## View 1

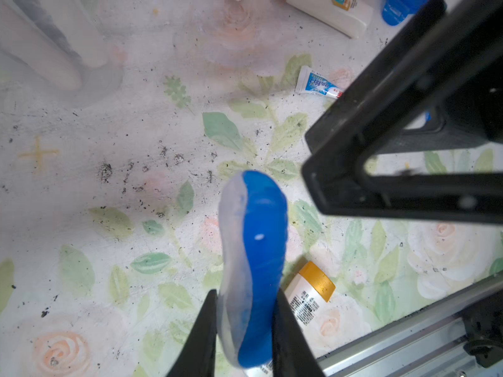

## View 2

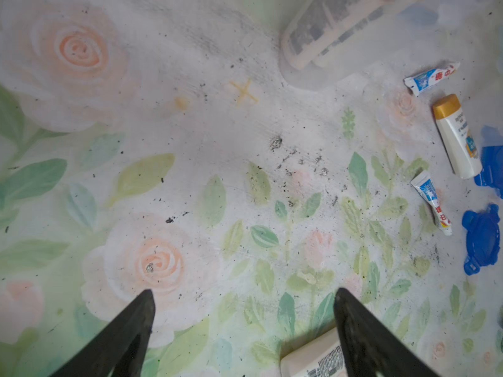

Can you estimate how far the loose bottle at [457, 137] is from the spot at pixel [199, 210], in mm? 380 millimeters
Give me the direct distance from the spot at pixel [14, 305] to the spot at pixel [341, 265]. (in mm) 308 millimeters
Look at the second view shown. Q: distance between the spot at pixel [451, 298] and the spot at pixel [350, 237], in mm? 247 millimeters
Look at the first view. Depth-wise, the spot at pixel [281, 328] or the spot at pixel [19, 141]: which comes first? The spot at pixel [281, 328]
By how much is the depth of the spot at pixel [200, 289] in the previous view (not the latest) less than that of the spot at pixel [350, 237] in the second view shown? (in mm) 52 millimeters
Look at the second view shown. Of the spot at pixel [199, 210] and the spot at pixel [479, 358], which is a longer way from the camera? The spot at pixel [479, 358]
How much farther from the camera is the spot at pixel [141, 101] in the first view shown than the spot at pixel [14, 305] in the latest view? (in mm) 61 millimeters
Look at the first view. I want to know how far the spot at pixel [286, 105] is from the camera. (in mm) 249 millimeters
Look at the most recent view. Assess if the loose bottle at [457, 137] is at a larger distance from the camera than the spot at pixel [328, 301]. Yes
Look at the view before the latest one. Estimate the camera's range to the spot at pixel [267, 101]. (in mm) 244 millimeters
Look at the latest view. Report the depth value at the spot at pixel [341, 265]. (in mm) 268 millimeters
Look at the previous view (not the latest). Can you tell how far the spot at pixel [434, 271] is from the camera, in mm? 285 millimeters
